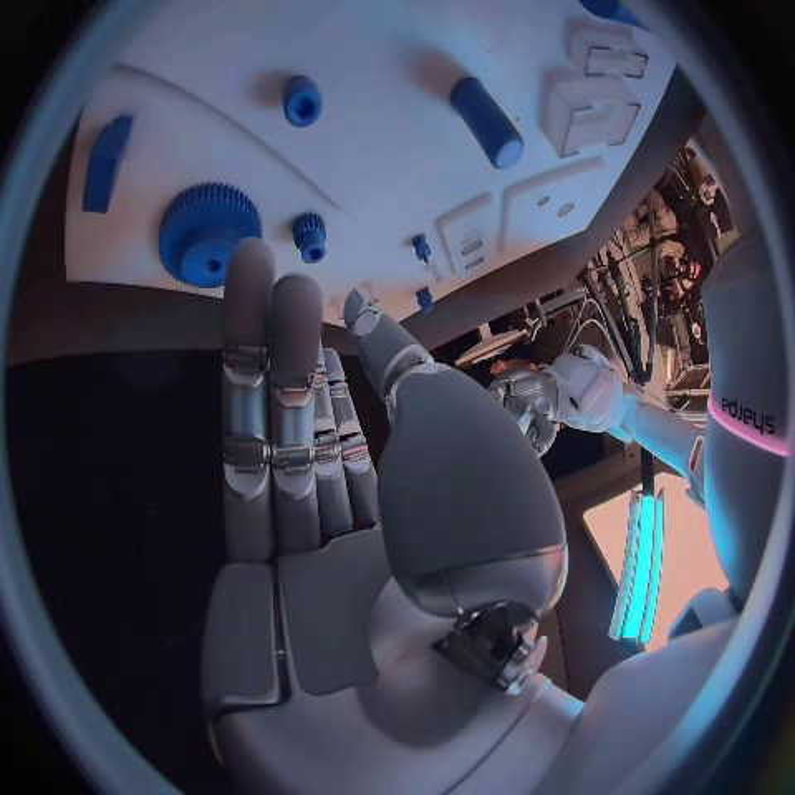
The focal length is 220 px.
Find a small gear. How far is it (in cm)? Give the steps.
Pixel: (310, 237)
Edge pixels: (308, 212), (308, 262)
Size in the image = 262 - 212 = 50 px
Physical size ~ 2.6 cm
Depth = focal length * physical size / size in the image = 220 * 2.6 / 50 = 11.4 cm
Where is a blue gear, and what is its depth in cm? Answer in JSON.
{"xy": [209, 234], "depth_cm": 7.4}
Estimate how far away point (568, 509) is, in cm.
196.9
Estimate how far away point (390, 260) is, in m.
0.191
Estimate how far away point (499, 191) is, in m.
0.139
